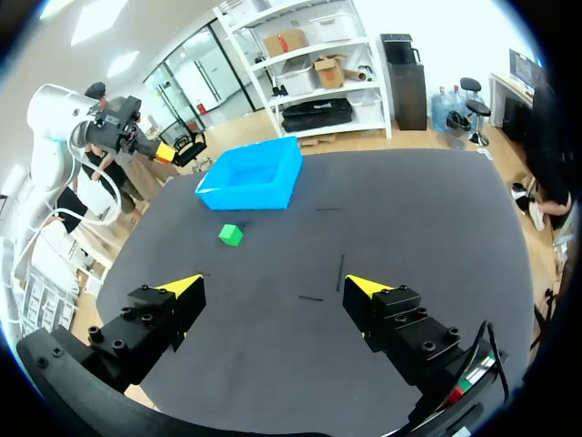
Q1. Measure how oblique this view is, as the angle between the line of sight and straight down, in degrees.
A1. 43

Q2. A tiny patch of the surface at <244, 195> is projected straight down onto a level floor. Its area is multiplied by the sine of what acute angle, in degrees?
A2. 4

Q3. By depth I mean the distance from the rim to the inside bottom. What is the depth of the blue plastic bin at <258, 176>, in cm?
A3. 7.1

